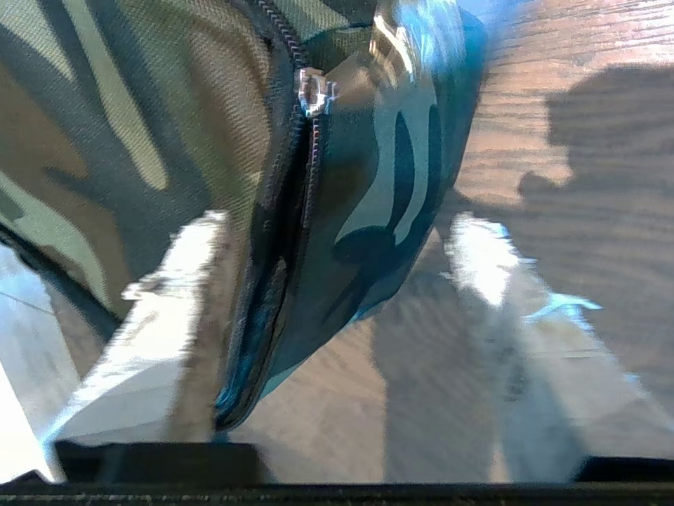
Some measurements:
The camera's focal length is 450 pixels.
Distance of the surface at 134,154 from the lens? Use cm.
16.9
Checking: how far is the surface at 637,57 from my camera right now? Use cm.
21.7
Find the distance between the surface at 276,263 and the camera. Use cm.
14.5
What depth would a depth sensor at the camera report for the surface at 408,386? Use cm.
36.7
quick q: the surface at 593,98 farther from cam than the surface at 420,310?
no
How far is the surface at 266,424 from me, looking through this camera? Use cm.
50.5
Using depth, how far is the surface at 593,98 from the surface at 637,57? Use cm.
2.3
